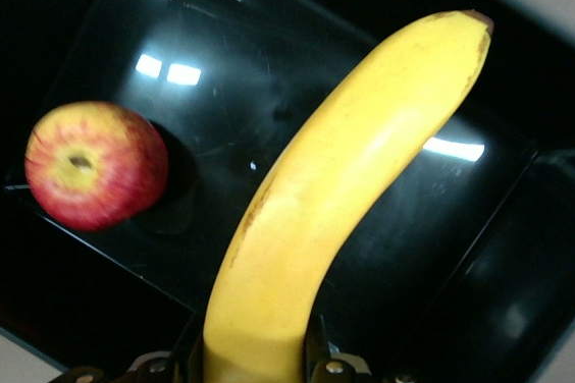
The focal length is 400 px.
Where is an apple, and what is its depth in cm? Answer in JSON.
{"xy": [97, 164], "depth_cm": 20.3}
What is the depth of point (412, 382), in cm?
10.8
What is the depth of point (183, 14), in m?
0.257
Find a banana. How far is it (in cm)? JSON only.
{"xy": [328, 228], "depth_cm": 11.8}
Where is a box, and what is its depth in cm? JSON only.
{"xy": [521, 289], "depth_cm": 19.9}
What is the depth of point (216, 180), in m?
0.266
